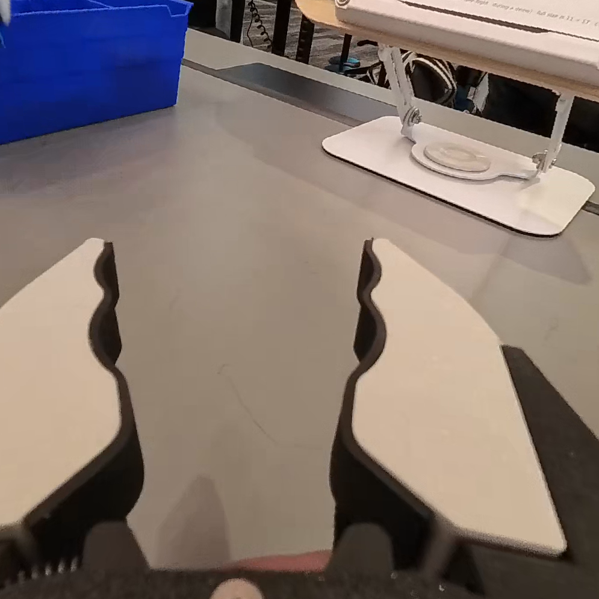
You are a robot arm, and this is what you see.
> Compute the norm of the vector from the spot at pixel 322,138 to the spot at pixel 351,220. Report lengths in m.
About 0.17 metres.
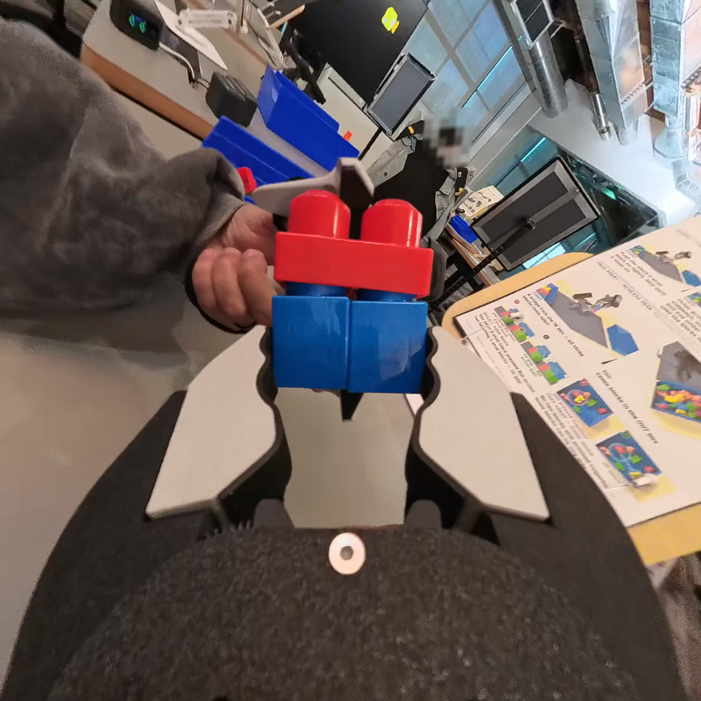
> Compute the norm of the vector from the spot at pixel 179,472 to the spot at pixel 486,204. Report lengths in m.
About 3.81 metres.
